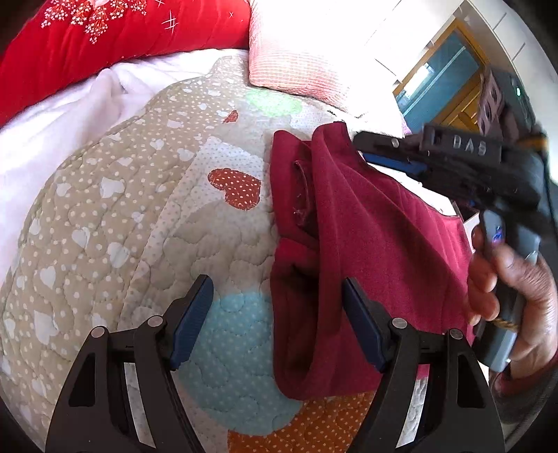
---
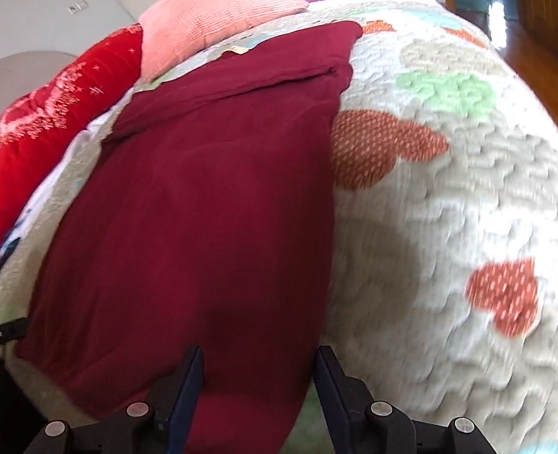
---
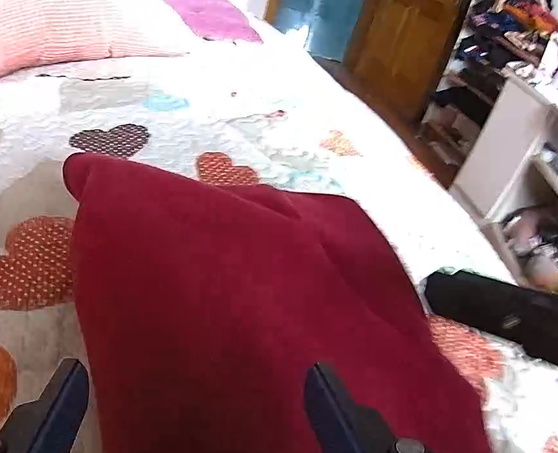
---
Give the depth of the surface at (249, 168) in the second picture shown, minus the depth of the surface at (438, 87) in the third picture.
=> -186.7 centimetres.
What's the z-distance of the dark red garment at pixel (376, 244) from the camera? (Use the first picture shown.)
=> 14.2 centimetres.
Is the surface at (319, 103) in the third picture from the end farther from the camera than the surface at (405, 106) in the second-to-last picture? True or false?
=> True.
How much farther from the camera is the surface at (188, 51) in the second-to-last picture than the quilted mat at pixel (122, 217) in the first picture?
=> 44.7 centimetres.
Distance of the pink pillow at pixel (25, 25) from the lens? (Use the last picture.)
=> 36.1 centimetres.
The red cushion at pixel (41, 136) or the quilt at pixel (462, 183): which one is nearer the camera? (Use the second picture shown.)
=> The quilt.
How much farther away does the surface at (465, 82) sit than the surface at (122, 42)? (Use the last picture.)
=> 134.2 centimetres.
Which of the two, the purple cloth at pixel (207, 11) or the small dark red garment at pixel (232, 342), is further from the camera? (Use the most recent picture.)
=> The purple cloth.
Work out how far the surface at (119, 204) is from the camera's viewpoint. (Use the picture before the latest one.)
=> 24.7 centimetres.
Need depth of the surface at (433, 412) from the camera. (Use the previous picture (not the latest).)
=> 8.8 centimetres.
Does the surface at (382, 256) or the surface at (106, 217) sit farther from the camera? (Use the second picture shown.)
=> The surface at (106, 217).
